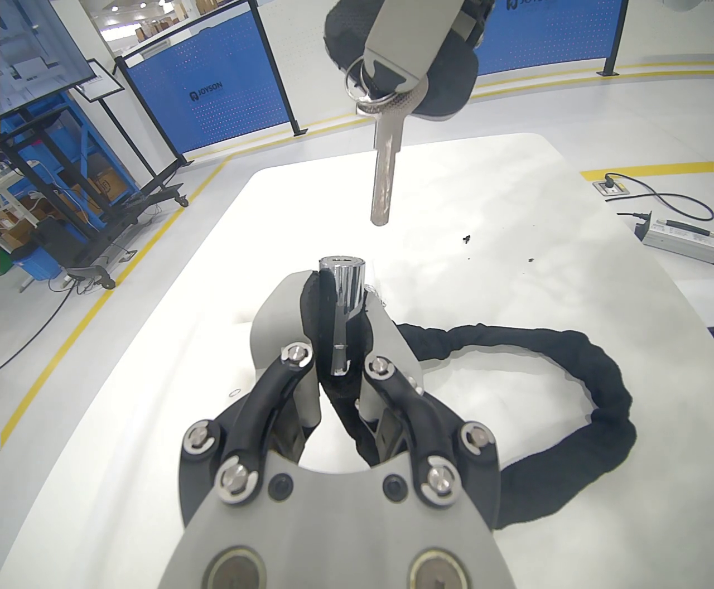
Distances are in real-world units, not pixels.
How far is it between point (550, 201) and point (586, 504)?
35.0 centimetres

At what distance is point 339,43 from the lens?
0.290 ft

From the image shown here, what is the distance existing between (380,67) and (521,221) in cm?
33.2

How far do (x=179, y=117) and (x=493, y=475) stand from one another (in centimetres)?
392.4

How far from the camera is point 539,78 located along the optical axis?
2.23 m

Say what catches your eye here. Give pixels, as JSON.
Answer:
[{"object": "black fabric-sleeved lock cable", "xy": [613, 384]}]

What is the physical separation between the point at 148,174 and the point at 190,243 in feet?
5.64

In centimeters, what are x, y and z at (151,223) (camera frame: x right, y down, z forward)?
(-166.1, -66.7, 226.3)

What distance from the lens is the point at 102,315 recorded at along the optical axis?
4.941 feet

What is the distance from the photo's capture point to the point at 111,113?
2.20 meters

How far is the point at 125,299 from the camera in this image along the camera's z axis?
1.54 m

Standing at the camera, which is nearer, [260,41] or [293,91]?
[260,41]

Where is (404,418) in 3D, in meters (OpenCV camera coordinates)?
(0.017, 0.032, 0.072)

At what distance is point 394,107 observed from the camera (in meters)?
0.09

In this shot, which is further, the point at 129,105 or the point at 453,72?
the point at 129,105

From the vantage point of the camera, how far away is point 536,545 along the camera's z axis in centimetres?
14.2

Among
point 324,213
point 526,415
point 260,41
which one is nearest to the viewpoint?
point 526,415

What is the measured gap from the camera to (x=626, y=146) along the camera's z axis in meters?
1.35
